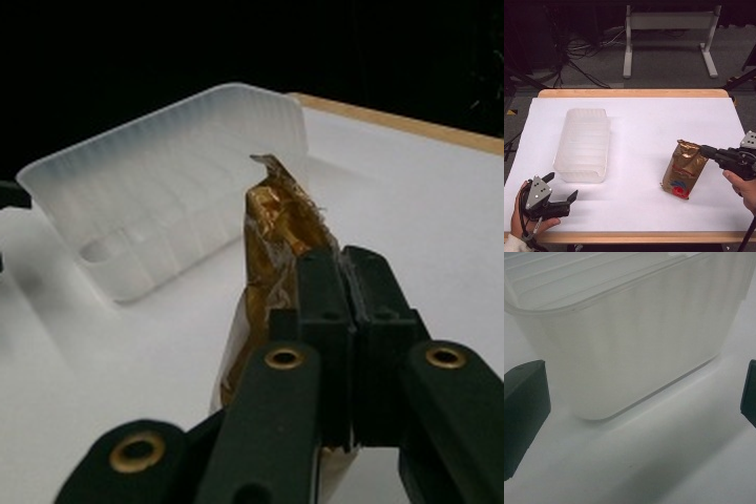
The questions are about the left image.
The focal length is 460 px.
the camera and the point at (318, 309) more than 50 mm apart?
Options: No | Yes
Yes
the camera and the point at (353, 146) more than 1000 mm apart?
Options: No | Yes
No
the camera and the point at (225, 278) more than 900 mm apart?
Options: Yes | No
No
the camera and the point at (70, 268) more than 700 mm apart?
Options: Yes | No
No
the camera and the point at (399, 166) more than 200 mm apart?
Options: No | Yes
Yes
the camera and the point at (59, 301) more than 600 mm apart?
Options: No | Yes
No
